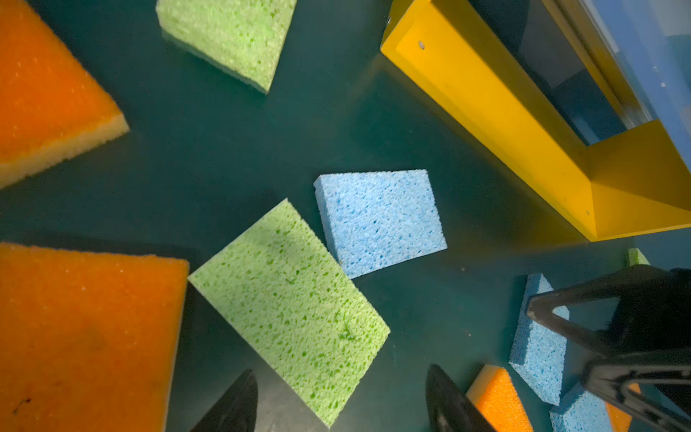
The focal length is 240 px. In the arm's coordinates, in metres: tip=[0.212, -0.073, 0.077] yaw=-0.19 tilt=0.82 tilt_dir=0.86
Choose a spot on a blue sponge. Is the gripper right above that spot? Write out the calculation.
Blue sponge: at (378, 209)
Going straight down, the gripper lands at: (292, 351)
Offset right in the image ≈ 0.068 m
Offset up in the image ≈ 0.092 m
Image right, in the arm's axes = (cos(yaw), sin(yaw)) = (cos(-0.19), sin(-0.19)) = (0.982, -0.189)
Image up, in the arm's axes = (-sin(yaw), cos(yaw)) = (0.189, 0.982)
Move = offset right × image right + offset up × image up = 0.068 × (0.982, -0.189) + 0.092 × (0.189, 0.982) = (0.084, 0.077) m
New position = tip + move = (0.212, -0.073) + (0.084, 0.077) = (0.296, 0.004) m
Distance to move = √(0.084² + 0.077²) = 0.114 m
Lined up (within 0.02 m)? 0.114 ≥ 0.02, so no
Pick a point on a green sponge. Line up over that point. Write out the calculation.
Green sponge: at (274, 282)
Going straight down, the gripper lands at: (292, 351)
Offset right in the image ≈ -0.013 m
Offset up in the image ≈ 0.036 m
Image right, in the arm's axes = (cos(yaw), sin(yaw)) = (cos(-0.19), sin(-0.19)) = (0.982, -0.189)
Image up, in the arm's axes = (-sin(yaw), cos(yaw)) = (0.189, 0.982)
Move = offset right × image right + offset up × image up = -0.013 × (0.982, -0.189) + 0.036 × (0.189, 0.982) = (-0.006, 0.038) m
New position = tip + move = (0.212, -0.073) + (-0.006, 0.038) = (0.206, -0.035) m
Distance to move = √((-0.006)² + 0.038²) = 0.038 m
Already lined up (within 0.02 m)? 0.038 ≥ 0.02, so no
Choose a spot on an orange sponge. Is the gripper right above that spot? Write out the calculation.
Orange sponge: at (493, 395)
Going straight down, the gripper lands at: (292, 351)
Offset right in the image ≈ 0.186 m
Offset up in the image ≈ -0.052 m
Image right, in the arm's axes = (cos(yaw), sin(yaw)) = (cos(-0.19), sin(-0.19)) = (0.982, -0.189)
Image up, in the arm's axes = (-sin(yaw), cos(yaw)) = (0.189, 0.982)
Move = offset right × image right + offset up × image up = 0.186 × (0.982, -0.189) + (-0.052) × (0.189, 0.982) = (0.173, -0.086) m
New position = tip + move = (0.212, -0.073) + (0.173, -0.086) = (0.385, -0.159) m
Distance to move = √(0.173² + (-0.086)²) = 0.193 m
Lined up (within 0.02 m)? 0.193 ≥ 0.02, so no
